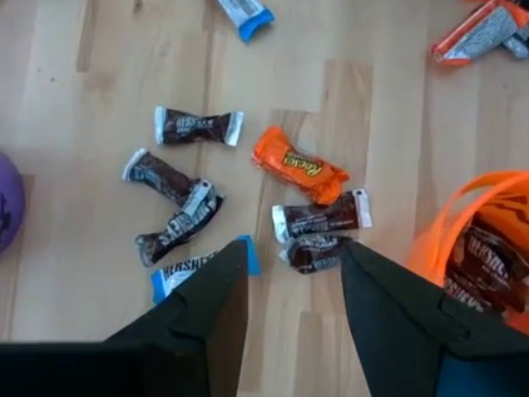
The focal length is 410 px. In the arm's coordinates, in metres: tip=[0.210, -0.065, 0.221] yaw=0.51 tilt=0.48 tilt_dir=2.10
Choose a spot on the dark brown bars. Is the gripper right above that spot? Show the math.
Dark brown bars: pixel (319, 221)
Spot straight below the gripper: (275, 248)
Error right in the image ≈ 0.035 m
Error up in the image ≈ 0.023 m
Image right, in the arm's axes = (cos(yaw), sin(yaw)) = (cos(0.51), sin(0.51)) = (0.873, 0.488)
Image up, in the arm's axes = (-sin(yaw), cos(yaw)) = (-0.488, 0.873)
Move = error right × image right + error up × image up = 0.035 × (0.873, 0.488) + 0.023 × (-0.488, 0.873) = (0.019, 0.037) m
Target = tip + move = (0.210, -0.065) + (0.019, 0.037) = (0.229, -0.028) m
Length of the move = √(0.019² + 0.037²) = 0.042 m
Lined up (within 0.02 m)? 0.042 ≥ 0.02, so no
